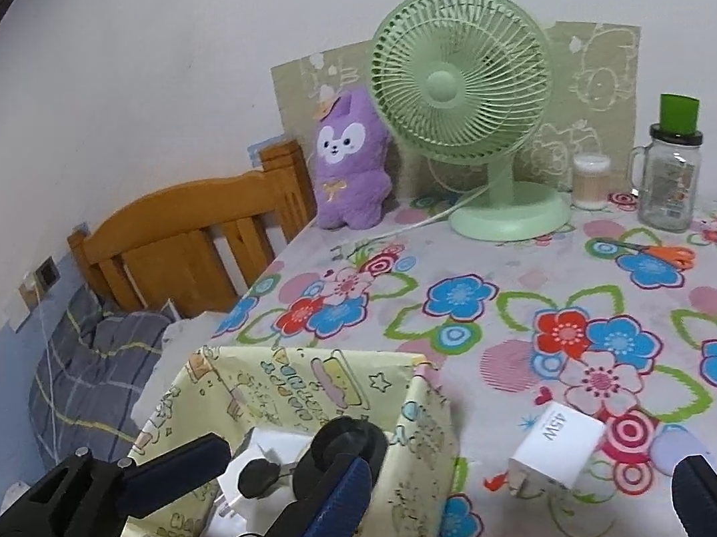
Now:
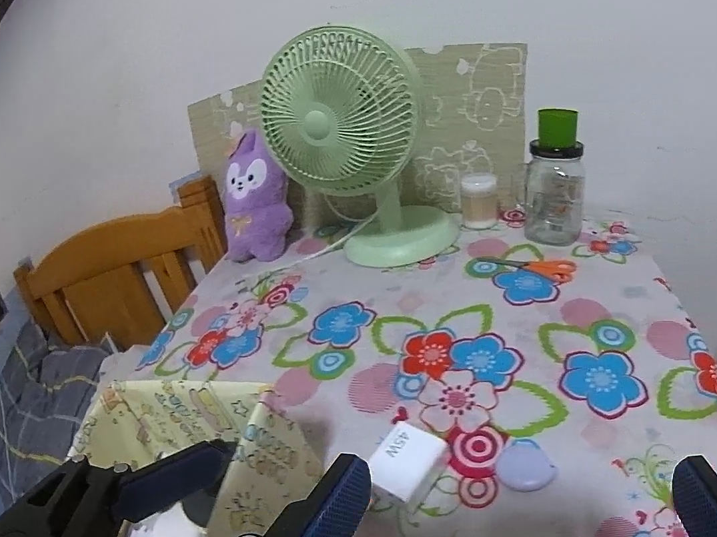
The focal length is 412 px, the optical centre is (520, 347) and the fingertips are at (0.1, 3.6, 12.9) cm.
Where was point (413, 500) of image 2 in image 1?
[574, 486]
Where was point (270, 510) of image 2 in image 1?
[424, 502]
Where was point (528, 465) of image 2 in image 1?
[682, 451]
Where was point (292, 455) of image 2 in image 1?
[441, 437]
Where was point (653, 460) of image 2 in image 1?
out of view
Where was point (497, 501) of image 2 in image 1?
[654, 487]
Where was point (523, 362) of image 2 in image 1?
[662, 347]
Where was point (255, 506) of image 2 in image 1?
[412, 496]
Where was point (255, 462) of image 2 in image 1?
[415, 446]
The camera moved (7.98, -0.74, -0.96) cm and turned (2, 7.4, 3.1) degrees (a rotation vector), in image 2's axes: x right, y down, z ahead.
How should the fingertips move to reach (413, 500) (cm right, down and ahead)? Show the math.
In image 1: (574, 486)
Lens distortion: too large to triangulate
Depth ≈ 26.0 cm
Right of the camera ≈ -7.2 cm
Down from the camera ≈ 10.4 cm
Offset = (right, down, depth) - fingertips = (-7.2, 10.4, 26.0) - (0.1, 3.6, 12.9) = (-7.3, 6.8, 13.1) cm
If I closed now, would that point be between the fingertips? no
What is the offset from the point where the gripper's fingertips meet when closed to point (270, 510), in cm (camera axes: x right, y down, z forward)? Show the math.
In image 1: (424, 502)
Lens distortion: too large to triangulate
Depth ≈ 20.4 cm
Right of the camera ≈ -15.3 cm
Down from the camera ≈ 10.0 cm
Offset = (right, down, depth) - fingertips = (-15.3, 10.0, 20.4) - (0.1, 3.6, 12.9) = (-15.4, 6.4, 7.5) cm
If I closed now, would that point be between the fingertips? no
